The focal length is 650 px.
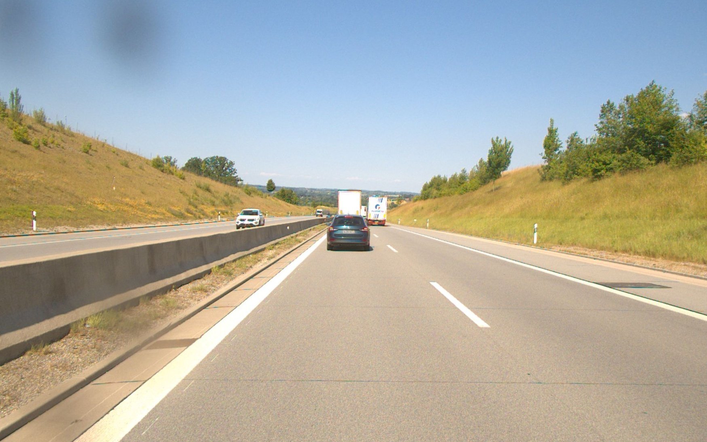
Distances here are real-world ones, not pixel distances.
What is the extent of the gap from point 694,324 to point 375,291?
19.0 ft

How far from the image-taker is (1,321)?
650 centimetres

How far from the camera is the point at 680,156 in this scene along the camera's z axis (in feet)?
124

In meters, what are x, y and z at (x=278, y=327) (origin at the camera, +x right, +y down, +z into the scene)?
(-1.00, 1.36, 8.80)

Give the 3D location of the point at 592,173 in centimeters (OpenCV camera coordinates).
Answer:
(1888, -359, 5122)

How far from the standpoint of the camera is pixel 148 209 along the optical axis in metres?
65.0

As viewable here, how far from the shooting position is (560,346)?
7.69 m

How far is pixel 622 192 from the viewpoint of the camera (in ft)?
125

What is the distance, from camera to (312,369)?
21.1 feet

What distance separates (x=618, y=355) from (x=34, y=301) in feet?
21.2

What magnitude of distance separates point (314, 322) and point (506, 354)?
120 inches

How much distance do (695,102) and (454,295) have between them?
3386cm

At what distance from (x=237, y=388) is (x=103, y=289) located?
4.17m

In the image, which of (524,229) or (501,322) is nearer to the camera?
(501,322)

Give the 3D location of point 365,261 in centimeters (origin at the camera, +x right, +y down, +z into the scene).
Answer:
(37, 124, 2099)

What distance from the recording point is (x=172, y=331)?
8.82m

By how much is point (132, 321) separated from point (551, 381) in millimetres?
5258

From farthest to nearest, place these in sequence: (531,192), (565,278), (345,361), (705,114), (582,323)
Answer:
(531,192) > (705,114) > (565,278) > (582,323) > (345,361)

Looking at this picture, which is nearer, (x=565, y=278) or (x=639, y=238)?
(x=565, y=278)

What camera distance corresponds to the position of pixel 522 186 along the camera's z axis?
75067mm

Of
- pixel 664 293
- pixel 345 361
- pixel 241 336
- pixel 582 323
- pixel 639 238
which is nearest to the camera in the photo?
pixel 345 361

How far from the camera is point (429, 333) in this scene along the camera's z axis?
27.8 feet

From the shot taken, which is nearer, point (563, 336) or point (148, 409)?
point (148, 409)
